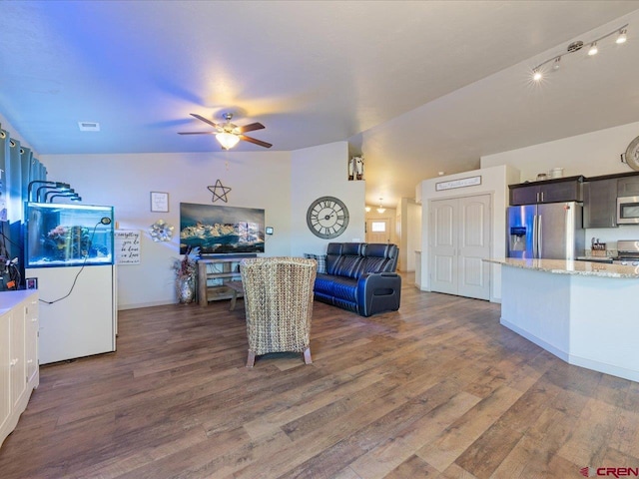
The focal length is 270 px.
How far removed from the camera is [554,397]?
204 cm

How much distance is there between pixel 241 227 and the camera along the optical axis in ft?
18.9

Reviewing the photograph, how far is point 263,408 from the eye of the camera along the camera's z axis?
6.26 ft

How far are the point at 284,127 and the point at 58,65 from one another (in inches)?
108

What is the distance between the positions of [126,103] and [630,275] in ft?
16.3

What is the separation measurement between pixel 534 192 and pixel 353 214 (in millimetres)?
3252

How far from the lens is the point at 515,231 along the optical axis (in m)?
4.95

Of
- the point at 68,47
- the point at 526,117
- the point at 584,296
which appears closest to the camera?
the point at 68,47

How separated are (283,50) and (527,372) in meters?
3.61

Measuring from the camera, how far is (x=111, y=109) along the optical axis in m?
3.03

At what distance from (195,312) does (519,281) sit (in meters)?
4.71

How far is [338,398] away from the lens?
6.63ft

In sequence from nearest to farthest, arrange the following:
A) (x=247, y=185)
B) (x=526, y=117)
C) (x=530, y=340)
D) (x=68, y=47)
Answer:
1. (x=68, y=47)
2. (x=530, y=340)
3. (x=526, y=117)
4. (x=247, y=185)

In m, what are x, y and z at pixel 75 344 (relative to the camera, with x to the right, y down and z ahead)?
(-2.39, 1.03, 2.65)

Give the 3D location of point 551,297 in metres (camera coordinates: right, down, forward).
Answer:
(2.44, 0.61, 2.85)

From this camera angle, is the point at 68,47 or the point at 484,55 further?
the point at 484,55

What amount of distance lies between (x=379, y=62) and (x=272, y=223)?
401 cm

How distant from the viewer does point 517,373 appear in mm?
2400

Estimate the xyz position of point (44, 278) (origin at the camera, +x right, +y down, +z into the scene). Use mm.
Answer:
(-2563, 368, 2521)

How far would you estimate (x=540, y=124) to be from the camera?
14.8 ft

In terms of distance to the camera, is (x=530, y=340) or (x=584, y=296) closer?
(x=584, y=296)

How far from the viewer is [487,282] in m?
5.23

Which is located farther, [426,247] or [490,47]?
[426,247]
